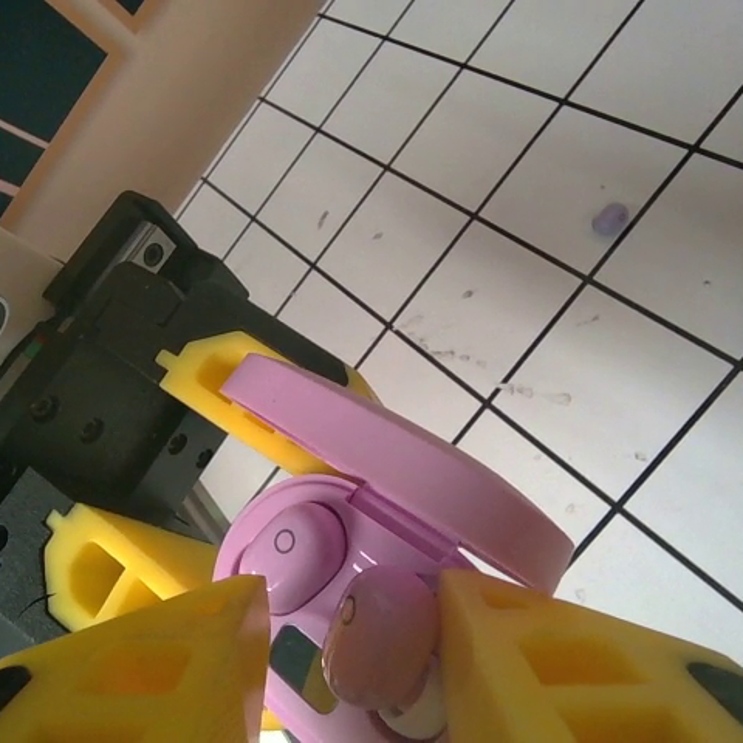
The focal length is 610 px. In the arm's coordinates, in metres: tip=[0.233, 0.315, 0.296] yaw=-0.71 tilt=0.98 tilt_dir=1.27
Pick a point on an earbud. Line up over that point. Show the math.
Earbud: pixel (299, 550)
Spot straight below the gripper: (355, 603)
Error right in the image ≈ -0.011 m
Error up in the image ≈ 0.009 m
Image right, in the arm's axes = (cos(yaw), sin(yaw)) = (cos(-0.71), sin(-0.71)) = (0.758, -0.652)
Image up, in the arm's axes = (-sin(yaw), cos(yaw)) = (0.652, 0.758)
Move = error right × image right + error up × image up = -0.011 × (0.758, -0.652) + 0.009 × (0.652, 0.758) = (-0.002, 0.014) m
Goal = tip + move = (0.233, 0.315) + (-0.002, 0.014) = (0.231, 0.329) m
Distance to move = √((-0.002)² + 0.014²) = 0.014 m
Already lined up (within 0.02 m)? 0.014 < 0.02, so yes
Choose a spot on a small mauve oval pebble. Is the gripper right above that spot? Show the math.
Small mauve oval pebble: pixel (612, 220)
Spot straight below the gripper: (355, 603)
Error right in the image ≈ 0.034 m
Error up in the image ≈ 0.229 m
Image right, in the arm's axes = (cos(yaw), sin(yaw)) = (cos(-0.71), sin(-0.71)) = (0.758, -0.652)
Image up, in the arm's axes = (-sin(yaw), cos(yaw)) = (0.652, 0.758)
Move = error right × image right + error up × image up = 0.034 × (0.758, -0.652) + 0.229 × (0.652, 0.758) = (0.175, 0.151) m
Goal = tip + move = (0.233, 0.315) + (0.175, 0.151) = (0.408, 0.466) m
Distance to move = √(0.175² + 0.151²) = 0.231 m
Lined up (within 0.02 m)? 0.231 ≥ 0.02, so no
